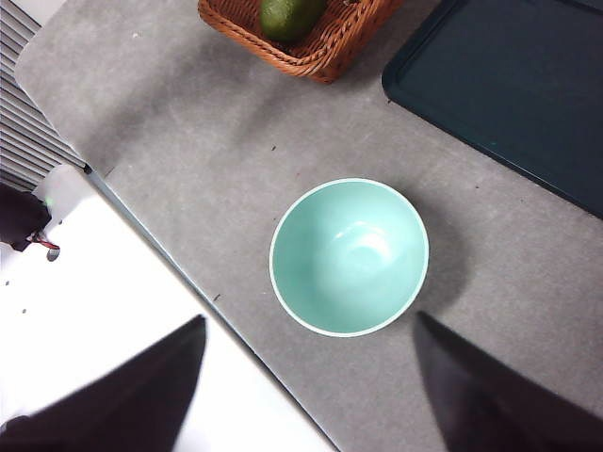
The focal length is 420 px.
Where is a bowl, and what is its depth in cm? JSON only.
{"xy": [349, 257], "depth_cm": 36.5}
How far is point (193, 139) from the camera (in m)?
0.477
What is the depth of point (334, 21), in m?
0.444
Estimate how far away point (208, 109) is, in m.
0.485
